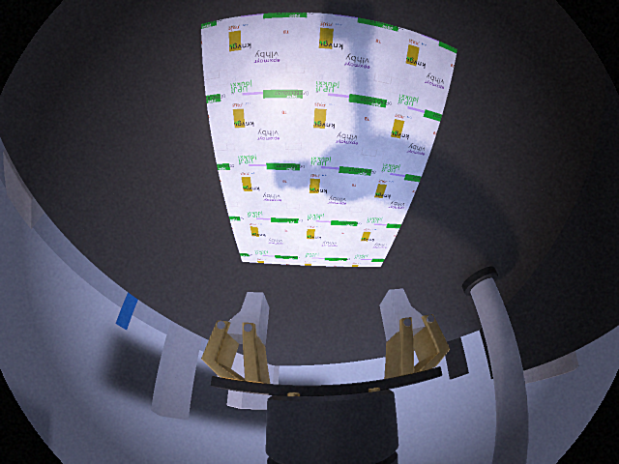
Of pixel <540, 243> and pixel <221, 34>, the one with the larger depth is pixel <540, 243>.
Comparing how far pixel <377, 109> and pixel <462, 212> are from the camera, the farther is pixel <462, 212>.
Measured from the camera, pixel <376, 277> is 33.1cm away.
The picture puts pixel <456, 358> at a depth of 105.6cm.
